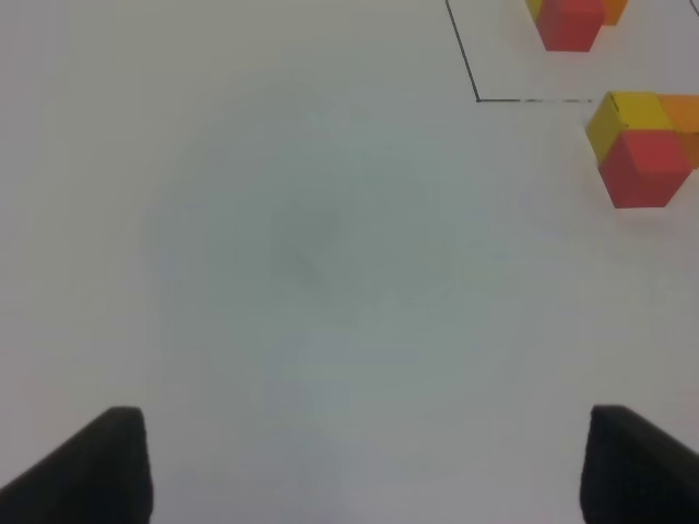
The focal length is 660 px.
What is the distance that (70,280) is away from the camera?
1.298ft

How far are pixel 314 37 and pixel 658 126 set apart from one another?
10.75 inches

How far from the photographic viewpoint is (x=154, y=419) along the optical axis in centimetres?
35.3

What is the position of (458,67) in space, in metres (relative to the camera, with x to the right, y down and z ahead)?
(0.084, -0.163, 0.544)

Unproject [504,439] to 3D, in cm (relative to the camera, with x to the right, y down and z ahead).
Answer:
(8.2, 9.5, 36.7)

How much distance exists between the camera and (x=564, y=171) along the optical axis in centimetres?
48.8

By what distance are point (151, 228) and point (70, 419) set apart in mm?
129

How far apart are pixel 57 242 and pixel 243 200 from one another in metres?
0.116

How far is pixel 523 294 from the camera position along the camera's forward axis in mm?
423

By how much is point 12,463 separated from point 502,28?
492 mm

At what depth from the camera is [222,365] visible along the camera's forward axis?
0.375 meters

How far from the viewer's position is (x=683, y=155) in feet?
1.475

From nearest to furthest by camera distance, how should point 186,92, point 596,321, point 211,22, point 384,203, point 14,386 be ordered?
point 14,386 → point 596,321 → point 384,203 → point 186,92 → point 211,22

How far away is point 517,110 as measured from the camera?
0.522 metres

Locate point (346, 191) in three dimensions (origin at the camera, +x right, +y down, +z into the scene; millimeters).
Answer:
(-6, -52, 457)

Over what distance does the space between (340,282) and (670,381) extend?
0.206 m

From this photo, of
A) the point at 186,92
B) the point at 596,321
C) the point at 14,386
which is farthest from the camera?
the point at 186,92

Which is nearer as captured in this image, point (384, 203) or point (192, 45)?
point (384, 203)

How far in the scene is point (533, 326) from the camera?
410 mm

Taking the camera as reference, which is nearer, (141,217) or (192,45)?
(141,217)

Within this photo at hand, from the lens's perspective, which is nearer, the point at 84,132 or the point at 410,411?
the point at 410,411

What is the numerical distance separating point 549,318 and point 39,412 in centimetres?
29.7

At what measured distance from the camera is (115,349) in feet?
1.224
